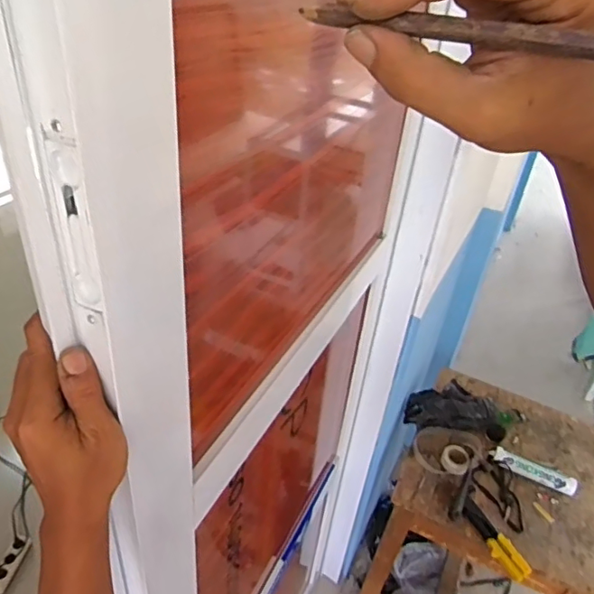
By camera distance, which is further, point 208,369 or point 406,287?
point 406,287

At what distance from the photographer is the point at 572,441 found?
167.1cm

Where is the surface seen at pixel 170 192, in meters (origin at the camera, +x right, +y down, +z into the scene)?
(-0.085, -0.069, 0.360)

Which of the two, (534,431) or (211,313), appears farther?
(534,431)

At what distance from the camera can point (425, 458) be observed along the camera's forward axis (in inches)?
61.25

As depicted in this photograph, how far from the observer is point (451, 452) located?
1552 millimetres

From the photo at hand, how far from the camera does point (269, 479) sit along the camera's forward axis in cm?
193.2

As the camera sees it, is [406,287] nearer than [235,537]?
No

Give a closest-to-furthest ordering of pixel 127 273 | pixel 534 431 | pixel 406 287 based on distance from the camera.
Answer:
pixel 127 273
pixel 406 287
pixel 534 431

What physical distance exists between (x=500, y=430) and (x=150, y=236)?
153.9 cm

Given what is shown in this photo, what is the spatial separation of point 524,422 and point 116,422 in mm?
1591

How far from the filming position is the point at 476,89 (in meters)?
0.218

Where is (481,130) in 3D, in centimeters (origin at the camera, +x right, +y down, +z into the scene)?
(7.7, -7.0, 22.7)

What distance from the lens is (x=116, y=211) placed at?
0.315 metres

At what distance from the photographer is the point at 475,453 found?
1.558 meters

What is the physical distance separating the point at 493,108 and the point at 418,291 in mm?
997

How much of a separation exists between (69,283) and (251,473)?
5.298 feet

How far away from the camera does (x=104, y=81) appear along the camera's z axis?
0.914ft

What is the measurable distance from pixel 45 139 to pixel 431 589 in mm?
2056

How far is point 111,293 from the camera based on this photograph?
0.336 metres

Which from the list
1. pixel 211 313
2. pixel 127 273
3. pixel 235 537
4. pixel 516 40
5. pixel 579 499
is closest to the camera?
pixel 516 40

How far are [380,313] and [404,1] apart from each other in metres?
1.064

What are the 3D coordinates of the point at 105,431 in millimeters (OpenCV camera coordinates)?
(-135, 95, 379)
